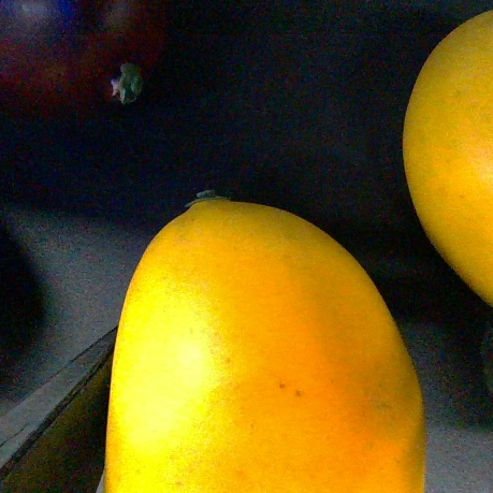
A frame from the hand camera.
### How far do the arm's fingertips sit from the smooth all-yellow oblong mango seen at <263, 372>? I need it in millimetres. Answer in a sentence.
The smooth all-yellow oblong mango seen at <263, 372> is located 34 millimetres from the end effector's fingertips.

